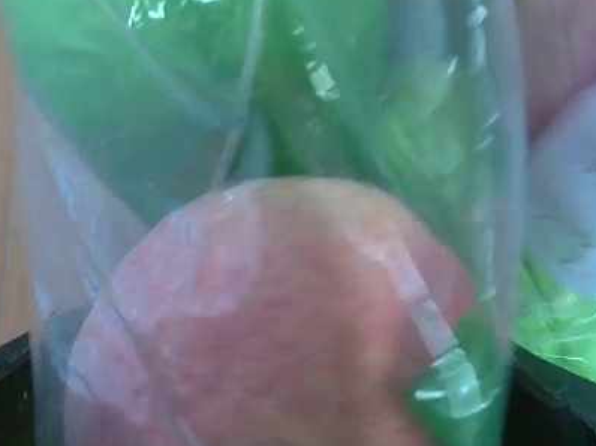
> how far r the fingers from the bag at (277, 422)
~65 mm
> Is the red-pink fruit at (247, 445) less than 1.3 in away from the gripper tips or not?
nope
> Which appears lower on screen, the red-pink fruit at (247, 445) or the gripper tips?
the red-pink fruit at (247, 445)
